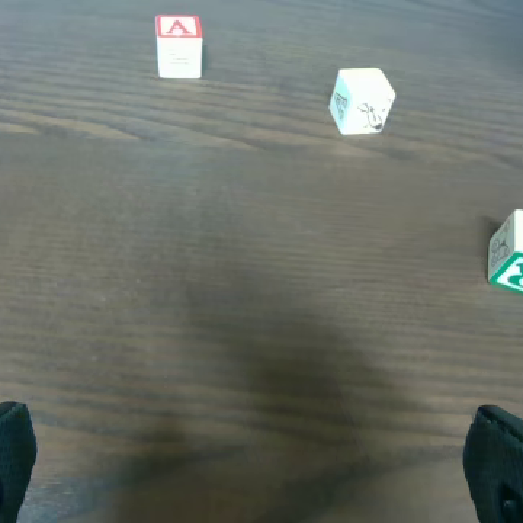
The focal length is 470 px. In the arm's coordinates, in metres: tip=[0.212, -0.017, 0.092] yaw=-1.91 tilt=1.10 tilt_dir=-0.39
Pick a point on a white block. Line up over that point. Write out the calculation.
White block: at (363, 93)
Where the gripper would land: (213, 513)
Error right in the image ≈ 0.081 m
Error up in the image ≈ 0.233 m
Image right, in the arm's axes = (cos(yaw), sin(yaw)) = (cos(-1.91), sin(-1.91)) = (-0.333, -0.943)
Image up, in the arm's axes = (-sin(yaw), cos(yaw)) = (0.943, -0.333)
Move = error right · image right + error up · image up = 0.081 · (-0.333, -0.943) + 0.233 · (0.943, -0.333) = (0.193, -0.154) m
New position = tip + move = (0.212, -0.017) + (0.193, -0.154) = (0.405, -0.171) m
Distance to move = √(0.193² + (-0.154)²) = 0.247 m
Lined up before the move (within 0.02 m)? 0.247 ≥ 0.02, so no
